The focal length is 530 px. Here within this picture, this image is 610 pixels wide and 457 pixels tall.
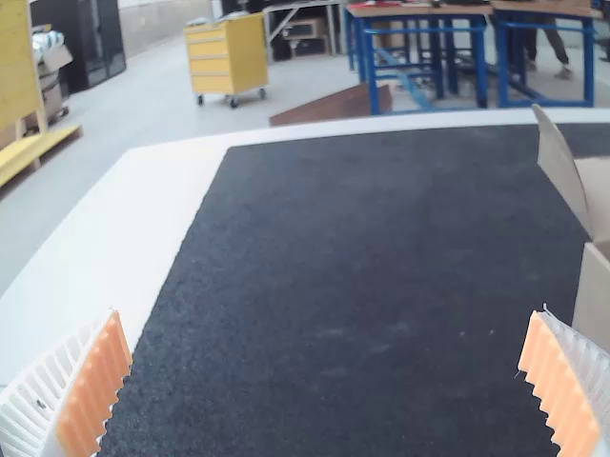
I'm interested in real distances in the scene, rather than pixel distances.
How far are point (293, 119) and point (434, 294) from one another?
270.6 cm

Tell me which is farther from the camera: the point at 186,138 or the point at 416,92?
the point at 186,138

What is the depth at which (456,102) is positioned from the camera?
13.152ft

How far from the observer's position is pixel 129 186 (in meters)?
0.846

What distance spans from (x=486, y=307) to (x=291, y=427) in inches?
8.12

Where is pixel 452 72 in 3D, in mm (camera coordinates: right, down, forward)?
(1077, -1441, 4287)

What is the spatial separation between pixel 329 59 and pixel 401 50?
1.561 meters

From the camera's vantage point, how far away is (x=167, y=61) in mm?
8075

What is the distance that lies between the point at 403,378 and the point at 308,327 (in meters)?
0.106

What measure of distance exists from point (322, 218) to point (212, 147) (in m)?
0.433

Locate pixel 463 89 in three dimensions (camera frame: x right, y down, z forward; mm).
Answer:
(1196, -1313, 4377)

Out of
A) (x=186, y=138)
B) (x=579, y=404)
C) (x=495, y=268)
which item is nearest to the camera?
(x=579, y=404)

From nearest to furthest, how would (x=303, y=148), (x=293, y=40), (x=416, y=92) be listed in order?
(x=303, y=148), (x=416, y=92), (x=293, y=40)

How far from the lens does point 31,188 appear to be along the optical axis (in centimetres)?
347.2

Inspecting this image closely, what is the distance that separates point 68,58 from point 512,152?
6463 mm

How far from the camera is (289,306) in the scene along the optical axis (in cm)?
48.1

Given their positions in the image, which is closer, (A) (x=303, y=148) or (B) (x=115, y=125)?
(A) (x=303, y=148)

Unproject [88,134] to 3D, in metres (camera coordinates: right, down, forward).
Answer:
(-2.444, -1.050, 4.743)

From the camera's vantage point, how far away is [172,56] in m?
8.097

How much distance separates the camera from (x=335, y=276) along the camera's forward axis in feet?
1.706

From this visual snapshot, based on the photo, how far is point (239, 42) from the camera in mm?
4687

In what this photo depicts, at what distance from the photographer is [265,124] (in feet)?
13.430

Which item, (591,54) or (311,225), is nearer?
(311,225)
